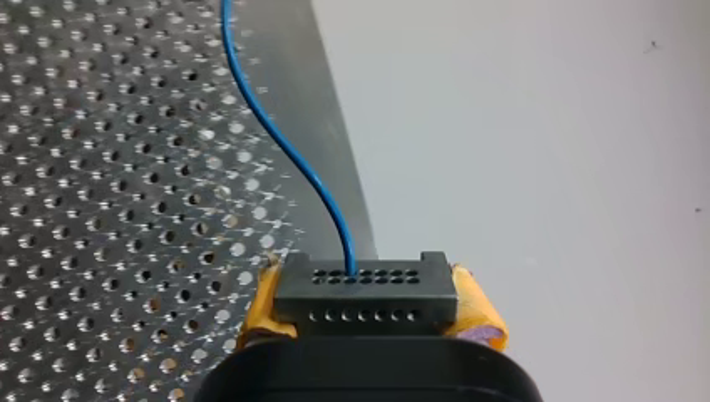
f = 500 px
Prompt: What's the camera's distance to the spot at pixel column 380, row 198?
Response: Estimated at 36.2 centimeters.

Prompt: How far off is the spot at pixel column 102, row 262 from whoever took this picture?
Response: I'd say 32.0 centimeters.

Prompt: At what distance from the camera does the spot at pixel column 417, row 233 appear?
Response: 36.8 centimeters.

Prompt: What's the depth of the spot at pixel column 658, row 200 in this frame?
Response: The spot at pixel column 658, row 200 sits about 40.5 centimeters away.

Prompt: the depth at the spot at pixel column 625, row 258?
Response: Somewhere near 40.0 centimeters.

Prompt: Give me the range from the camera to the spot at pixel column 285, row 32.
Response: It's 34.8 centimeters away.

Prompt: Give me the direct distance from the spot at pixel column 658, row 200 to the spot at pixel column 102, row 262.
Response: Roughly 41.3 centimeters.

